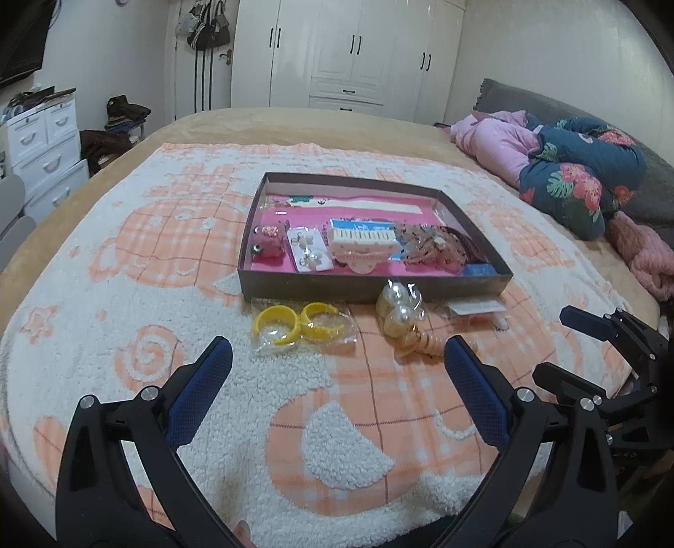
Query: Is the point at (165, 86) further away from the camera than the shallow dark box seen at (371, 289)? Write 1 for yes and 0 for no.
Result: 1
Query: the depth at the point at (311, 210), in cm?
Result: The distance between the lens and the point at (311, 210) is 37 cm.
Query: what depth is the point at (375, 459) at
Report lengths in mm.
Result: The distance from the camera to the point at (375, 459) is 133 mm.
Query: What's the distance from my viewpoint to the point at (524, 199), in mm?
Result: The point at (524, 199) is at a depth of 664 mm.
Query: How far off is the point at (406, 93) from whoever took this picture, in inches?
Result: The distance from the camera to the point at (406, 93) is 91 in.
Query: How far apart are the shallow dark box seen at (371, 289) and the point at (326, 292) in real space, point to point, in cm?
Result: A straight line from the shallow dark box seen at (371, 289) to the point at (326, 292) would be 4 cm long.
